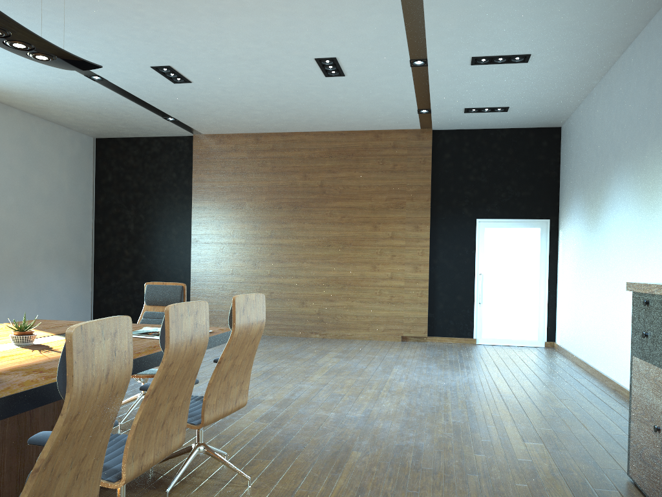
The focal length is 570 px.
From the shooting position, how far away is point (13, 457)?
118 inches

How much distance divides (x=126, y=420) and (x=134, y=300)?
22.5ft

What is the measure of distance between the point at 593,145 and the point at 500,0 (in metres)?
3.11

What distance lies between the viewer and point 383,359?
26.4ft

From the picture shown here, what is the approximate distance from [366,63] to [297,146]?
3.71m

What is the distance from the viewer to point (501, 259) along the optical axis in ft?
32.3

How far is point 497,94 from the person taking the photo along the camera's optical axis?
792 cm

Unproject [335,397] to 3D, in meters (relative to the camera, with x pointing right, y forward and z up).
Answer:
(0.05, 5.68, -1.21)

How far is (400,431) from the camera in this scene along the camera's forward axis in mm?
4517

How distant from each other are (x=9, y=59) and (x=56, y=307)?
187 inches

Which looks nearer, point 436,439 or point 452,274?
point 436,439

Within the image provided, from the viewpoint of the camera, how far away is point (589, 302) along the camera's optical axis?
753 cm

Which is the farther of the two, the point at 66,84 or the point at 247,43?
the point at 66,84

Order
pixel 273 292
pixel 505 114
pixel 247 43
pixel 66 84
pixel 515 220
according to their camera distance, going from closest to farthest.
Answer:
pixel 247 43 → pixel 66 84 → pixel 505 114 → pixel 515 220 → pixel 273 292

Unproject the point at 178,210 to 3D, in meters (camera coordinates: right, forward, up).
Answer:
(-2.91, 10.94, 1.23)

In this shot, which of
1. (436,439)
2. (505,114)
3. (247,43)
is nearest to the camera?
(436,439)

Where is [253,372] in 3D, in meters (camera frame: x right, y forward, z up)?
(-0.94, 6.89, -1.17)

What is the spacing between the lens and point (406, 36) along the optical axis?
6007 millimetres

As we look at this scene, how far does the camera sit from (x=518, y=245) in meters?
9.79

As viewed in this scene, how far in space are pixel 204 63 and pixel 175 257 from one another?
4809mm

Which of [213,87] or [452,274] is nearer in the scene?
[213,87]

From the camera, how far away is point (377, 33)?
5.93 m

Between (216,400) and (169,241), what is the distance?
824cm
